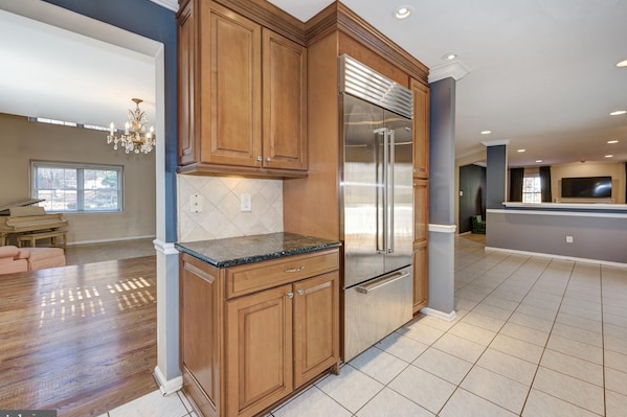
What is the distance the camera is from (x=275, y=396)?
59.3 inches

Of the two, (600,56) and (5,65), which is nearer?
(600,56)

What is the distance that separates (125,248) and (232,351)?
669 centimetres

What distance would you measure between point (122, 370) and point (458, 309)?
123 inches

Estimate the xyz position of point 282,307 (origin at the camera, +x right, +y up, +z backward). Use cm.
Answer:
(-18, -56, -152)

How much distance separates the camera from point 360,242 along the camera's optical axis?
196cm

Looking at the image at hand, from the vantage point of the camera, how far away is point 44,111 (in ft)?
16.7

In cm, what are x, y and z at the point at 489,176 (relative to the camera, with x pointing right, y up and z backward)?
(416, 76, -624)

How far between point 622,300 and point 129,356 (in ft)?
17.3

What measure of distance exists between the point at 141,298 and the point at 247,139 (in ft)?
8.97

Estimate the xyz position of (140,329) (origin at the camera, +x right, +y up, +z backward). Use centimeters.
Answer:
(-162, -114, -255)

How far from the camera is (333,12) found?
1802mm

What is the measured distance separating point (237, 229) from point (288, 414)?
122 cm

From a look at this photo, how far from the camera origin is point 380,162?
2.08 m

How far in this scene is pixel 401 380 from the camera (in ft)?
5.89

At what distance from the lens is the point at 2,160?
596cm

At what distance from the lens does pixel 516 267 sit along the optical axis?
4.70 metres

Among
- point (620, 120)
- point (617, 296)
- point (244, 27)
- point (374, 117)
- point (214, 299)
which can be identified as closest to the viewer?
point (214, 299)

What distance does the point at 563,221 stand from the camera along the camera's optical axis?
5.21 metres

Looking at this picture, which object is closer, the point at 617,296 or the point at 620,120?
the point at 617,296

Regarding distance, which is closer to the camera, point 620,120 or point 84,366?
point 84,366

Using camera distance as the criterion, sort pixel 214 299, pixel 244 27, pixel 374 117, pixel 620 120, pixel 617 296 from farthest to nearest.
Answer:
pixel 620 120
pixel 617 296
pixel 374 117
pixel 244 27
pixel 214 299

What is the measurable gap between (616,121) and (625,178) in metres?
7.20
